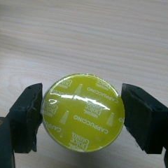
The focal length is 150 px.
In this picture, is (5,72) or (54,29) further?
(54,29)

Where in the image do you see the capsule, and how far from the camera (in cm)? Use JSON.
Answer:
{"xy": [83, 113], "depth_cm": 8.4}

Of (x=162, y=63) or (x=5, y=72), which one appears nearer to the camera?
(x=5, y=72)

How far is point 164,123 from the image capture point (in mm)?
71

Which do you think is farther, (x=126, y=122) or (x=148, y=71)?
(x=148, y=71)

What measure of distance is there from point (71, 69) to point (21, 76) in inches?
2.33

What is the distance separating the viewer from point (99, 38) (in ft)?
0.715

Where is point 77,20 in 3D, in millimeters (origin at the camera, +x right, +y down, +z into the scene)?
(-11, -101, 240)

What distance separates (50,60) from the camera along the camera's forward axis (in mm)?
191

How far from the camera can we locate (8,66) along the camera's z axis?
18.2 centimetres

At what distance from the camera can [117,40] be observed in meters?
0.219

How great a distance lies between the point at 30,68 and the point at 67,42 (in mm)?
64

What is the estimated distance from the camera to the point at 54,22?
0.234 m

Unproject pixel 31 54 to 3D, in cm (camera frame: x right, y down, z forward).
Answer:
(-6.9, -3.8, 19.4)

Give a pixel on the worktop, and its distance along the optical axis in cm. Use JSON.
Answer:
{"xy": [102, 42], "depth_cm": 21.5}

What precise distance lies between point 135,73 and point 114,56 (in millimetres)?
35

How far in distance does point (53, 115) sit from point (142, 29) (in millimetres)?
208

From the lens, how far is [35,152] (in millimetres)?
131

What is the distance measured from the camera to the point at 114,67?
0.626 feet
